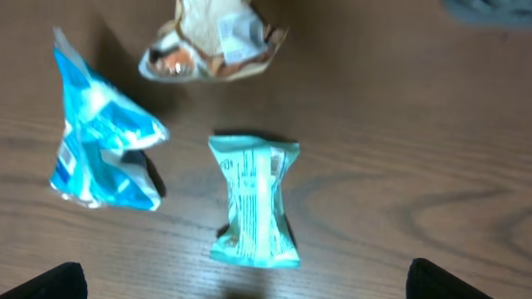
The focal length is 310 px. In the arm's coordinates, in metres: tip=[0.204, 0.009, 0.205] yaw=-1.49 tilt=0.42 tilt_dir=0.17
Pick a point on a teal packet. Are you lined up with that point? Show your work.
Teal packet: pixel (254, 200)
Where the gripper would land: (238, 202)
Offset right in the image: about 0.014 m
Offset up in the image: about 0.001 m
Image right, in the arm's axes = (cos(yaw), sin(yaw)) = (cos(-1.49), sin(-1.49)) = (0.081, -0.997)
Image up, in the arm's axes = (-sin(yaw), cos(yaw)) = (0.997, 0.081)
Move = offset right * image right + offset up * image up = 0.014 * (0.081, -0.997) + 0.001 * (0.997, 0.081) = (0.002, -0.014) m
Target = tip + move = (0.204, 0.009) + (0.002, -0.014) = (0.206, -0.005) m
Distance to move = sqrt(0.002^2 + (-0.014)^2) = 0.014 m
Lined up (within 0.02 m)? 0.014 < 0.02, so yes
